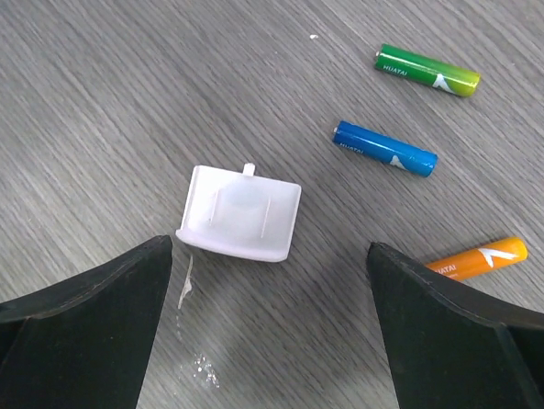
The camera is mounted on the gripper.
From the camera's point of view, is point <50, 391> or point <246, 287> farther away?
Answer:
point <246, 287>
Estimate the real-world distance between point <206, 136> and point <319, 190>. (Unit: centimetres) Round it. Just the number.
Answer:
6
What distance separates point <271, 303> from the camera? (Unit: centimetres) Round it. Just the number.
Answer:
15
Guess how far point <319, 190> is from the lens. (Unit: centimetres) Round it. Just the number.
Answer:
16
Point <50, 391> from point <246, 287>, distance? (Unit: centimetres) Round it. Just the number.
Answer:
9
Estimate the distance between the camera and point <206, 136>. (Unit: centimetres) Round it. Just the number.
Answer:
16
Measure the straight-line distance from point <257, 317> to point <338, 133>. (Unit: centimetres) Round it. Just the number.
Answer:
9
How far back from the lens is point <257, 317>? (Unit: centimetres) Round it. Just the number.
Answer:
15
